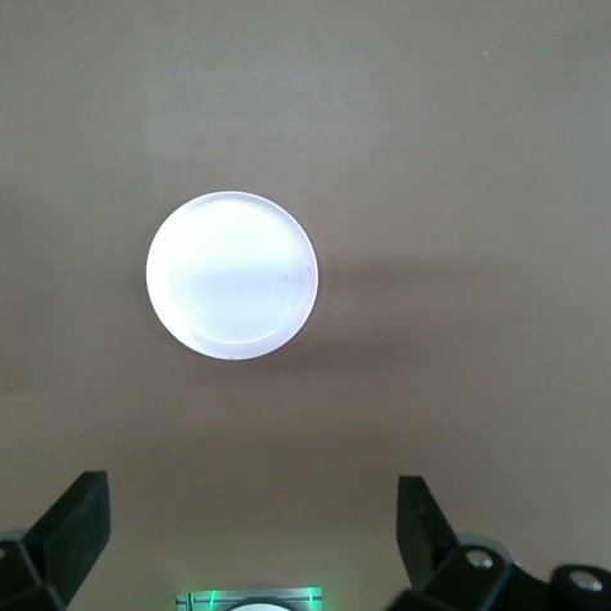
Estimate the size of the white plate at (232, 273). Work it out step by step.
Actual size ~ 18.4 cm
Edges: (171, 215), (292, 335)
Size in the image = sqrt((292 - 171)**2 + (335 - 215)**2) = 170 px
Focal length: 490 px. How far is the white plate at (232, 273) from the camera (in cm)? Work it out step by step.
Depth = focal length * actual size / size in the image = 490 * 18.4 / 170 = 53.0 cm
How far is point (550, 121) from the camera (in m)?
0.511
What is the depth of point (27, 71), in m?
0.497
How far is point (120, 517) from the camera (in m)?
0.630
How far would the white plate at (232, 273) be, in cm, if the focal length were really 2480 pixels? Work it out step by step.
Depth = focal length * actual size / size in the image = 2480 * 18.4 / 170 = 268.4 cm
